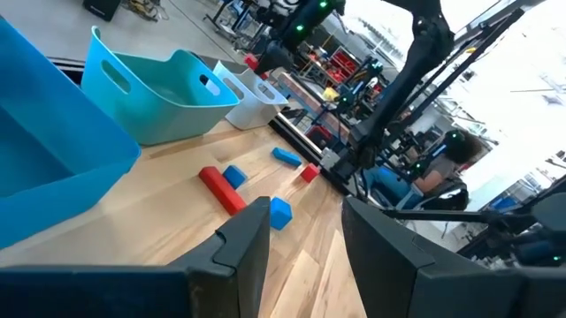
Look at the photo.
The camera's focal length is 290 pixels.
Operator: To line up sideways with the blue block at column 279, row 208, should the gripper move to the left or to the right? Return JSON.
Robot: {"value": "left"}
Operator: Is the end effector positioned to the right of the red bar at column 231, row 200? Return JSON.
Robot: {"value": true}
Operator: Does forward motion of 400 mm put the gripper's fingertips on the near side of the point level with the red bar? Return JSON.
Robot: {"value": false}
